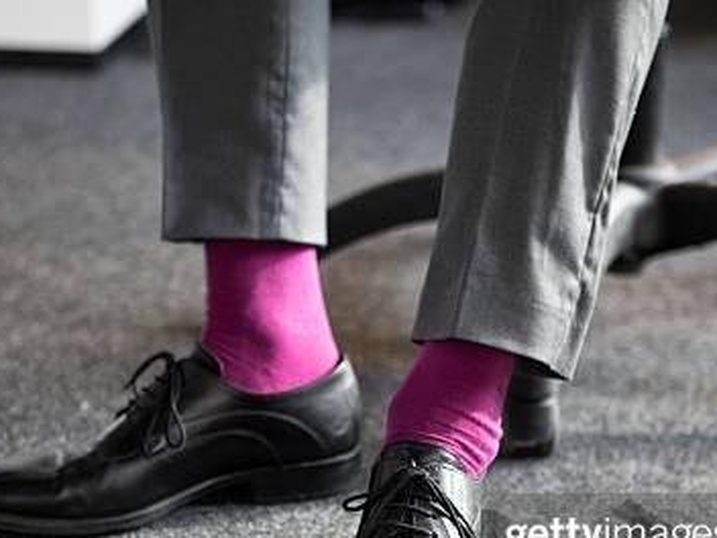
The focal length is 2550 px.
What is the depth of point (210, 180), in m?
1.67
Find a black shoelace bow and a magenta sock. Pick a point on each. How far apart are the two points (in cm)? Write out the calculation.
Black shoelace bow: at (410, 512), depth: about 153.2 cm
Magenta sock: at (267, 314), depth: about 168.2 cm
Offset in the image plane: about 15.5 cm
Depth offset = 168.2 - 153.2 = 15.0 cm
Distance = sqrt(offset in the image plane^2 + depth offset^2) = sqrt(15.5^2 + 15.0^2) = 21.6 cm
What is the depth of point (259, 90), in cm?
165.1
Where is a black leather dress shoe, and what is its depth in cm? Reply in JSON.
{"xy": [178, 455], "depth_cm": 168.3}
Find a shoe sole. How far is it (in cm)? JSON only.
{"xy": [221, 486], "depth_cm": 171.7}
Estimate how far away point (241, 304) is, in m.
1.68
